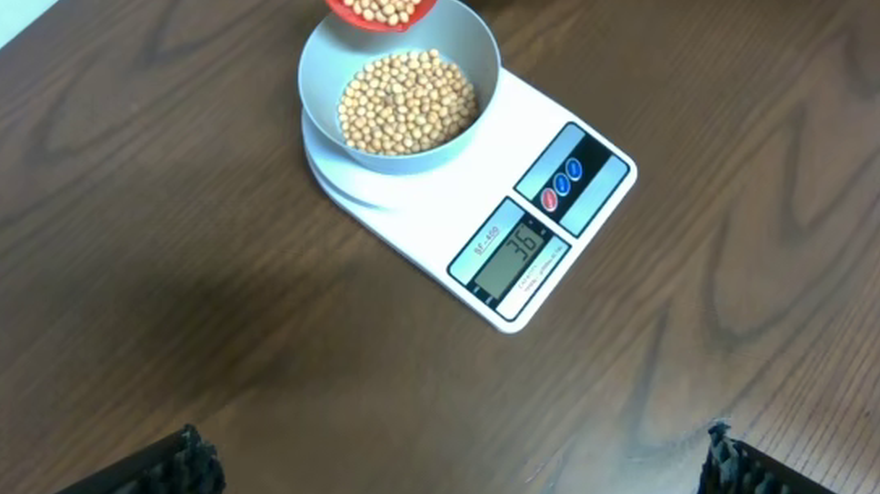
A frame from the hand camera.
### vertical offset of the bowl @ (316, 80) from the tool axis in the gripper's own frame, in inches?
1.6 in up

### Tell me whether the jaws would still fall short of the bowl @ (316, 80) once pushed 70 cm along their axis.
no

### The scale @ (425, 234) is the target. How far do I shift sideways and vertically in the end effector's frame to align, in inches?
0.9 in left; 2.0 in down

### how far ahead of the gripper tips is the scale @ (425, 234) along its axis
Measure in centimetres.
25.1 cm

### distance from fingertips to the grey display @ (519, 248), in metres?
0.258 m

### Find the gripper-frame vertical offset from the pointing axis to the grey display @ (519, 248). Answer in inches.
2.4 in down

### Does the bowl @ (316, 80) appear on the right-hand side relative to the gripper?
no

